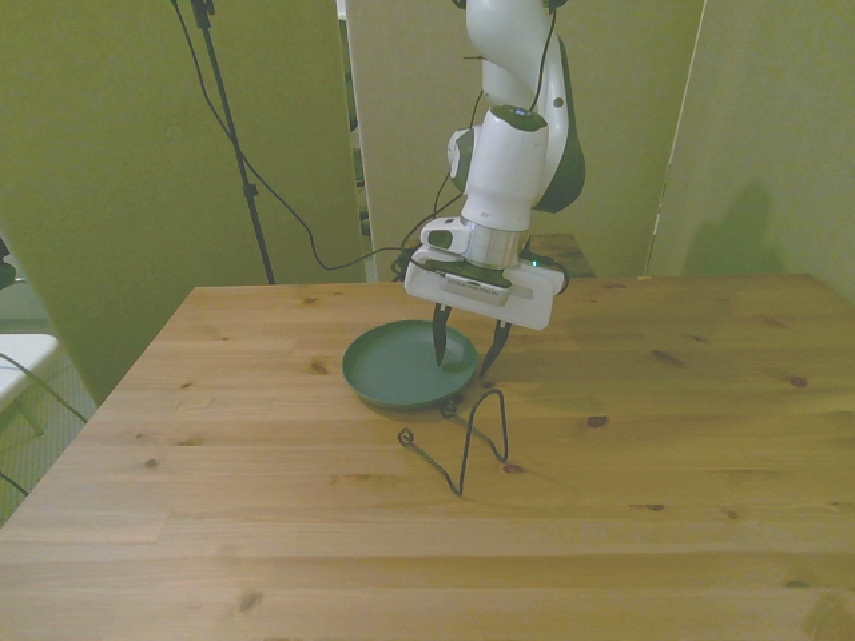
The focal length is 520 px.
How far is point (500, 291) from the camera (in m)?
0.669
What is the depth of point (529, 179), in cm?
59.2
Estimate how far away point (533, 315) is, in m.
0.668
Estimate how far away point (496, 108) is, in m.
0.590
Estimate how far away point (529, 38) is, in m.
0.701
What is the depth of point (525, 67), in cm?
73.4
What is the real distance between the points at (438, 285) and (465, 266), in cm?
4.8
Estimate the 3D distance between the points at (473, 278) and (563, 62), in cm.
32.9
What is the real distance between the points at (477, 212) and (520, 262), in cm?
9.5
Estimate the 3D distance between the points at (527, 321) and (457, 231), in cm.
14.9
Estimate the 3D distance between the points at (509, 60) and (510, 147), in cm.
24.4
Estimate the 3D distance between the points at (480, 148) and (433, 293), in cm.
19.7
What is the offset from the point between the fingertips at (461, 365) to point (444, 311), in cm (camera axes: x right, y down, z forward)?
-2.6, -7.7, -3.9
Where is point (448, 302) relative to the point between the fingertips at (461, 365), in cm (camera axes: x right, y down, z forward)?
-2.1, -8.9, -5.2
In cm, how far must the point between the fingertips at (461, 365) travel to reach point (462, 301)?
10.9
